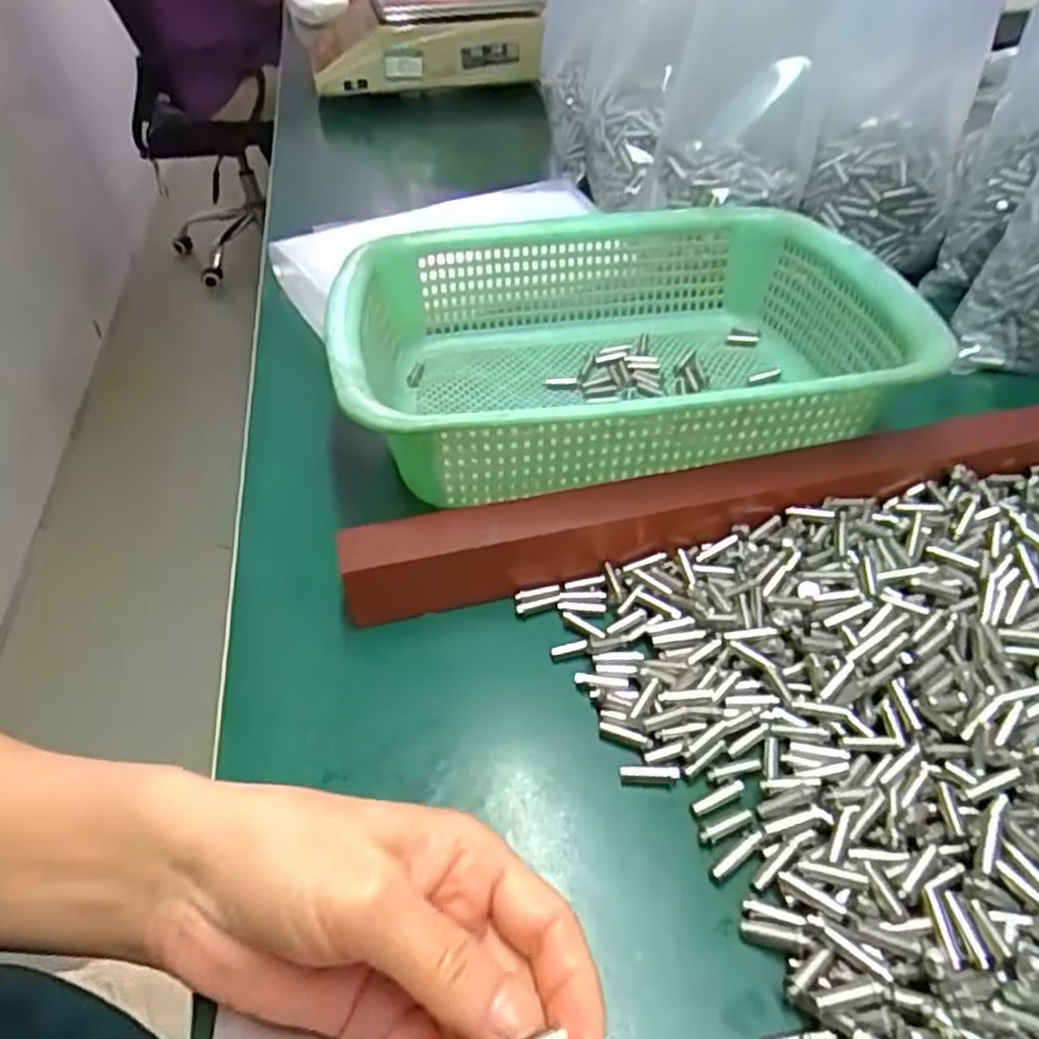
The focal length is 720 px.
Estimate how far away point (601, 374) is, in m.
0.37
